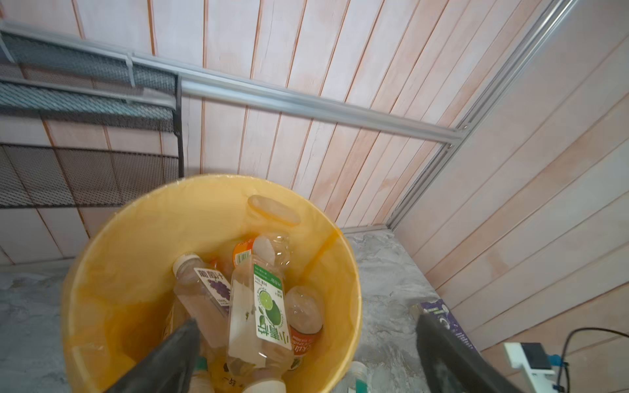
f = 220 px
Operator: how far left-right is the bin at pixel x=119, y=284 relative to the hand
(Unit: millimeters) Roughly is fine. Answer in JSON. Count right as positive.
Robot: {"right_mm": -193}
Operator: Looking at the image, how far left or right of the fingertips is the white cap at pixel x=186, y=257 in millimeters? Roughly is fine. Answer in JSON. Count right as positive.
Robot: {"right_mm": -181}
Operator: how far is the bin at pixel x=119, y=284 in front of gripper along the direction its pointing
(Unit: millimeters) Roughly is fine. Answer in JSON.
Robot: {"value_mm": 109}
